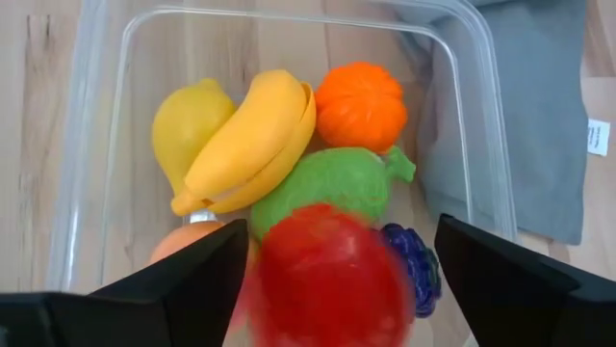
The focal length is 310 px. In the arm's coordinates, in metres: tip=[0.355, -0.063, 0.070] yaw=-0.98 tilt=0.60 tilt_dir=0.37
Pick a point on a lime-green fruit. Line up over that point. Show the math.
Lime-green fruit: pixel (327, 183)
Spot straight below the gripper: (339, 231)
Offset right in the image ~ 0.001 m
Offset up in the image ~ 0.022 m
Image right, in the arm's axes = (cos(yaw), sin(yaw)) = (cos(-0.98), sin(-0.98)) = (0.557, -0.830)
Image up, in the arm's axes = (-sin(yaw), cos(yaw)) = (0.830, 0.557)
Move = offset right * image right + offset up * image up = 0.001 * (0.557, -0.830) + 0.022 * (0.830, 0.557) = (0.019, 0.011) m
Goal = tip + move = (0.355, -0.063) + (0.019, 0.011) = (0.374, -0.052) m
Length of the move = sqrt(0.019**2 + 0.011**2) = 0.022 m
Already lined up (within 0.02 m)? 0.022 >= 0.02, so no
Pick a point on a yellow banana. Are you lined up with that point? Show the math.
Yellow banana: pixel (252, 142)
Spot straight below the gripper: (339, 231)
Offset right in the image ~ -0.031 m
Offset up in the image ~ 0.034 m
Image right, in the arm's axes = (cos(yaw), sin(yaw)) = (cos(-0.98), sin(-0.98)) = (0.557, -0.830)
Image up, in the arm's axes = (-sin(yaw), cos(yaw)) = (0.830, 0.557)
Move = offset right * image right + offset up * image up = -0.031 * (0.557, -0.830) + 0.034 * (0.830, 0.557) = (0.011, 0.045) m
Goal = tip + move = (0.355, -0.063) + (0.011, 0.045) = (0.366, -0.018) m
Length of the move = sqrt(0.011**2 + 0.045**2) = 0.046 m
Lined up (within 0.02 m)? 0.046 >= 0.02, so no
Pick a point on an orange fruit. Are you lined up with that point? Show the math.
Orange fruit: pixel (361, 102)
Spot straight below the gripper: (339, 231)
Offset right in the image ~ 0.020 m
Offset up in the image ~ 0.066 m
Image right, in the arm's axes = (cos(yaw), sin(yaw)) = (cos(-0.98), sin(-0.98)) = (0.557, -0.830)
Image up, in the arm's axes = (-sin(yaw), cos(yaw)) = (0.830, 0.557)
Move = offset right * image right + offset up * image up = 0.020 * (0.557, -0.830) + 0.066 * (0.830, 0.557) = (0.066, 0.020) m
Goal = tip + move = (0.355, -0.063) + (0.066, 0.020) = (0.421, -0.043) m
Length of the move = sqrt(0.066**2 + 0.020**2) = 0.069 m
Lined up (within 0.02 m)? 0.069 >= 0.02, so no
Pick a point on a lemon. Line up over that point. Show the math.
Lemon: pixel (183, 121)
Spot straight below the gripper: (339, 231)
Offset right in the image ~ -0.064 m
Offset up in the image ~ 0.050 m
Image right, in the arm's axes = (cos(yaw), sin(yaw)) = (cos(-0.98), sin(-0.98)) = (0.557, -0.830)
Image up, in the arm's axes = (-sin(yaw), cos(yaw)) = (0.830, 0.557)
Move = offset right * image right + offset up * image up = -0.064 * (0.557, -0.830) + 0.050 * (0.830, 0.557) = (0.006, 0.081) m
Goal = tip + move = (0.355, -0.063) + (0.006, 0.081) = (0.361, 0.018) m
Length of the move = sqrt(0.006**2 + 0.081**2) = 0.081 m
Already lined up (within 0.02 m)? 0.081 >= 0.02, so no
